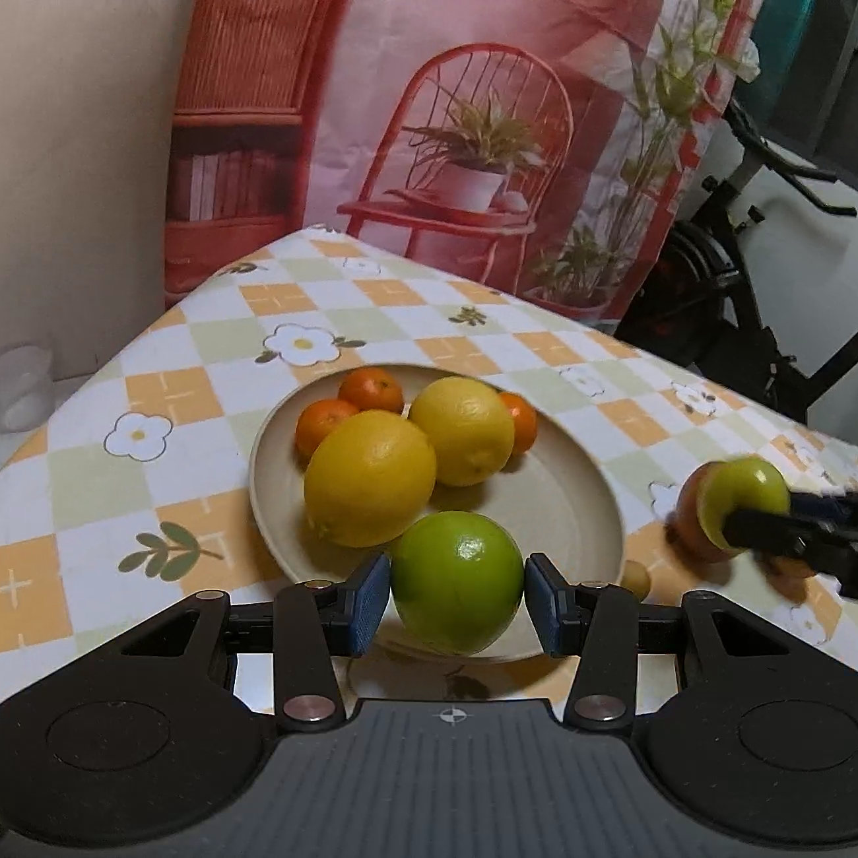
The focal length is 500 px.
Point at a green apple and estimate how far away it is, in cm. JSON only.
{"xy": [458, 582], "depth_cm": 13.5}
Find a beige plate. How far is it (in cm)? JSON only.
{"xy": [590, 520], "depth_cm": 27.5}
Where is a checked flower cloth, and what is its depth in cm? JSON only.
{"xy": [168, 396], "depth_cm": 26.3}
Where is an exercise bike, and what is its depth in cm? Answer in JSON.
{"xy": [744, 295], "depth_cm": 118.8}
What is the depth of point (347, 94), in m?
0.583
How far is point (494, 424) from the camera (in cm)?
24.6
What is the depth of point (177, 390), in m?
0.270
